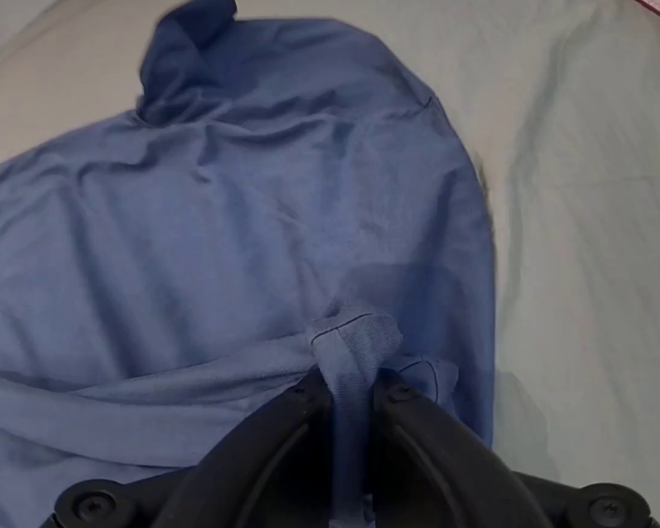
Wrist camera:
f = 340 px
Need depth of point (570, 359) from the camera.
14.4 cm

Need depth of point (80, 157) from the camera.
24.6 cm

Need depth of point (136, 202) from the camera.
21.9 cm

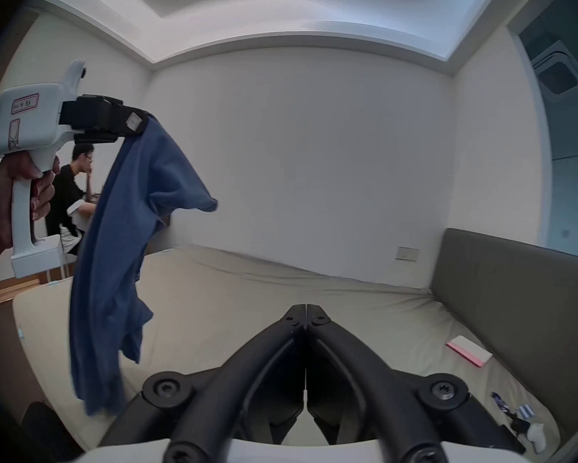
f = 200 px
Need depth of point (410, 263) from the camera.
129.5 cm

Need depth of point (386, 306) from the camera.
100.3 cm

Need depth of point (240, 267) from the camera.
131.3 cm

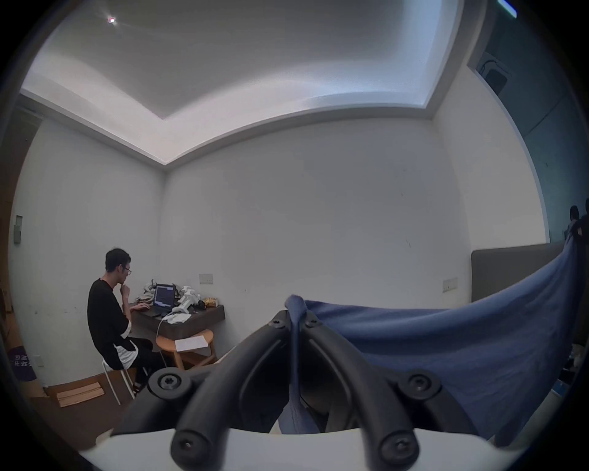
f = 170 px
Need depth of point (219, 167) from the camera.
160.8 cm

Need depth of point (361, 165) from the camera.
131.4 cm

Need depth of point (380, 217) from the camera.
124.6 cm

